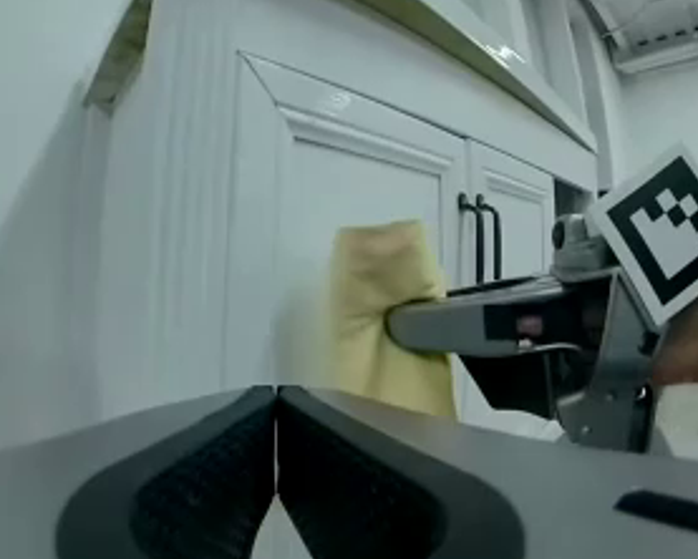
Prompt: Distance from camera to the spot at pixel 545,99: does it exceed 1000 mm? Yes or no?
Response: no

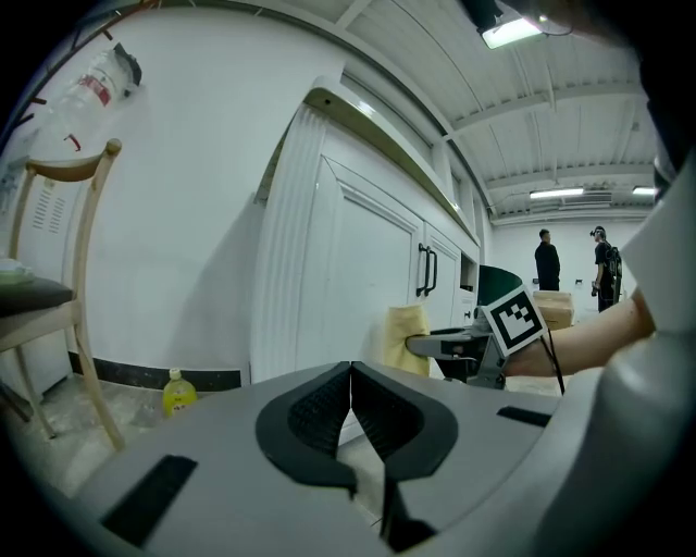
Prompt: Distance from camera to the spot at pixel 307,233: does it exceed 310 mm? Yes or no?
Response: no

